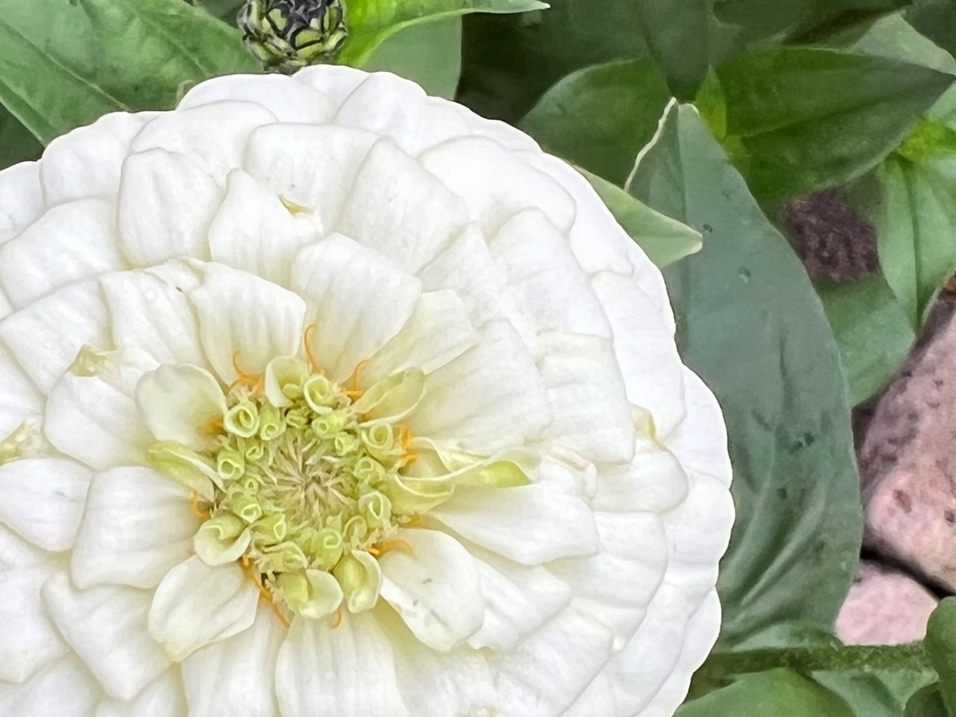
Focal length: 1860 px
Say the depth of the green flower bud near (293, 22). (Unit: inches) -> 8.6
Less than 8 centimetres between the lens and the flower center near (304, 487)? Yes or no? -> No.
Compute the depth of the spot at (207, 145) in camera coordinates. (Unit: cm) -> 19.4
